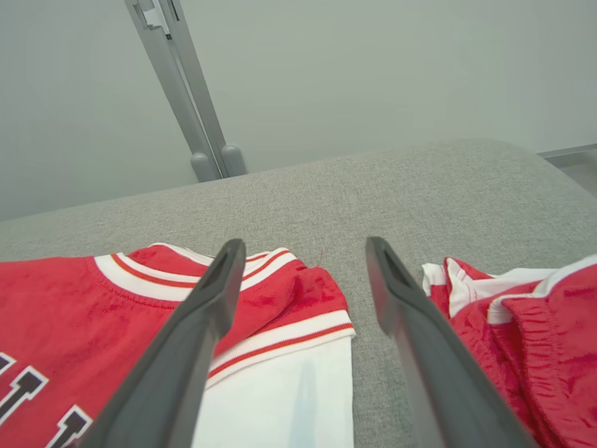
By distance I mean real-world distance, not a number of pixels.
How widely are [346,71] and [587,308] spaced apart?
1.584 feet

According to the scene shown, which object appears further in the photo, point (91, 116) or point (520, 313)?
point (91, 116)

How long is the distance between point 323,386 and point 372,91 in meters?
0.520

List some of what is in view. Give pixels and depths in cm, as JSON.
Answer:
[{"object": "shorts", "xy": [579, 323], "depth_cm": 14.7}, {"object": "post", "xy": [188, 112], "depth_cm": 53.2}]

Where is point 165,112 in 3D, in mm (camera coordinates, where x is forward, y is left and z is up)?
(524, 232, 195)

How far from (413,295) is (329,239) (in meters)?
0.156

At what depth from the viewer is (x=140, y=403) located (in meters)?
0.057

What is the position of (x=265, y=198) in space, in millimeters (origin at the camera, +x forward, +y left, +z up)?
(290, 32, 24)

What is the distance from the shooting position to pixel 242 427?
154 mm

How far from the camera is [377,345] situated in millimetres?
178

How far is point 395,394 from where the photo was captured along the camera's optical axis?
0.159m

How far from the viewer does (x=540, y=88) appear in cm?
58.0

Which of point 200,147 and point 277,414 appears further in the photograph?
point 200,147

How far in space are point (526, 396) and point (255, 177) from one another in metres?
0.277

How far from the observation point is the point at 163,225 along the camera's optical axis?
27.5 cm

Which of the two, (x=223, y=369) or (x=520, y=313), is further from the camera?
(x=223, y=369)

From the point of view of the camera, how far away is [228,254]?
101mm

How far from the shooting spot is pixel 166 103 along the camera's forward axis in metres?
0.514
